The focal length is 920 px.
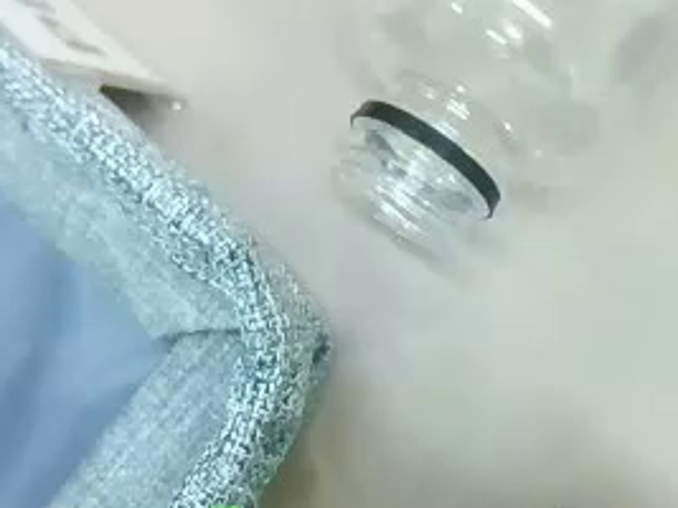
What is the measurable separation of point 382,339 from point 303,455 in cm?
3.9

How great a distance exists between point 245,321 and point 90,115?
0.050m

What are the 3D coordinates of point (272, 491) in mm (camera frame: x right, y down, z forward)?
(-19, 65, 249)

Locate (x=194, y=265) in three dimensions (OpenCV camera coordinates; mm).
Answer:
(-27, 2, 169)

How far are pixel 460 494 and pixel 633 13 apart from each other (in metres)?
0.154

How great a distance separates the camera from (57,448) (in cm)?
25.0

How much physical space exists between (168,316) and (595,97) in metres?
0.139

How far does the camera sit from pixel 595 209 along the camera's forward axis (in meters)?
0.259

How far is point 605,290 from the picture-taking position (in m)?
0.256

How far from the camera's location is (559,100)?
265 millimetres

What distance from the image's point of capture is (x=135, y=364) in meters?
0.252

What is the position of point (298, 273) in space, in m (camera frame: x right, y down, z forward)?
(-0.012, 0.005, 0.259)

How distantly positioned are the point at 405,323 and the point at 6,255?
118mm

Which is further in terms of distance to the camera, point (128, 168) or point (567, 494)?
point (567, 494)

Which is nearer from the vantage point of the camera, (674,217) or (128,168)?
(128,168)

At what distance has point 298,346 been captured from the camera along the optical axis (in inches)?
6.60

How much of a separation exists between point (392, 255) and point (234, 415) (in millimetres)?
107

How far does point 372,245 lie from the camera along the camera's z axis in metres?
0.259

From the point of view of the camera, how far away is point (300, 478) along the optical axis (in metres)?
0.250

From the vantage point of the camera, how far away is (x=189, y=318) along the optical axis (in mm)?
228

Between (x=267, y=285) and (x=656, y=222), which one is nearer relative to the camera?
(x=267, y=285)
